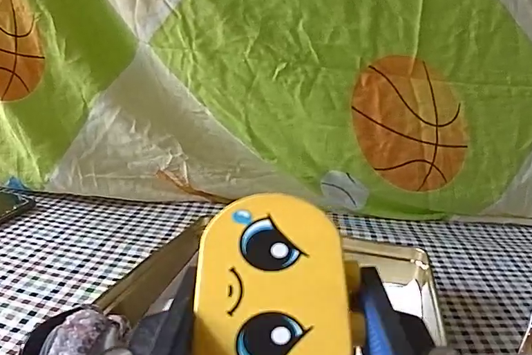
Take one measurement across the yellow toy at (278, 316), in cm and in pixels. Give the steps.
Physical size ~ 3.8 cm
Edges: (193, 316), (354, 316)
Size in pixels = 354 - 193 = 161 px
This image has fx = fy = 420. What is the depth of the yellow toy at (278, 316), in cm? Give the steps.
Depth = focal length * physical size / size in pixels = 420 * 3.8 / 161 = 9.9 cm
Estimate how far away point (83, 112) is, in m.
0.467
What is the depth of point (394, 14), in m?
0.440
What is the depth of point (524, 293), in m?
0.356
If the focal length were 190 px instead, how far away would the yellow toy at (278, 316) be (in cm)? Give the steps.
Depth = focal length * physical size / size in pixels = 190 * 3.8 / 161 = 4.5 cm
